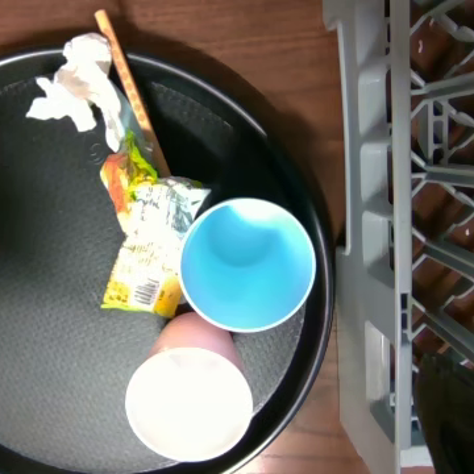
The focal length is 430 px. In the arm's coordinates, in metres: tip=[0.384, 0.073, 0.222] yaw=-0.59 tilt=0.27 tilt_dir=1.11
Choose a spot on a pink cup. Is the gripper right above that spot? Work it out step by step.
Pink cup: pixel (188, 394)
Spot straight below the gripper: (210, 236)
Error right in the picture ≈ -0.011 m
Error up in the picture ≈ -0.087 m
Picture right, in the arm's axes = (cos(yaw), sin(yaw)) = (cos(-0.59), sin(-0.59)) = (0.831, -0.556)
Picture up, in the arm's axes = (-sin(yaw), cos(yaw)) = (0.556, 0.831)
Move = error right × picture right + error up × picture up = -0.011 × (0.831, -0.556) + (-0.087) × (0.556, 0.831) = (-0.058, -0.066) m
Goal = tip + move = (0.384, 0.073) + (-0.058, -0.066) = (0.326, 0.007) m
Length of the move = √((-0.058)² + (-0.066)²) = 0.088 m
Lined up (within 0.02 m)? 0.088 ≥ 0.02, so no
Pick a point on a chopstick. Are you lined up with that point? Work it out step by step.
Chopstick: pixel (117, 58)
Spot straight below the gripper: (210, 236)
Error right in the picture ≈ -0.060 m
Error up in the picture ≈ 0.116 m
Picture right, in the arm's axes = (cos(yaw), sin(yaw)) = (cos(-0.59), sin(-0.59)) = (0.831, -0.556)
Picture up, in the arm's axes = (-sin(yaw), cos(yaw)) = (0.556, 0.831)
Move = error right × picture right + error up × picture up = -0.060 × (0.831, -0.556) + 0.116 × (0.556, 0.831) = (0.015, 0.130) m
Goal = tip + move = (0.384, 0.073) + (0.015, 0.130) = (0.399, 0.203) m
Length of the move = √(0.015² + 0.130²) = 0.131 m
Lined up (within 0.02 m)? 0.131 ≥ 0.02, so no
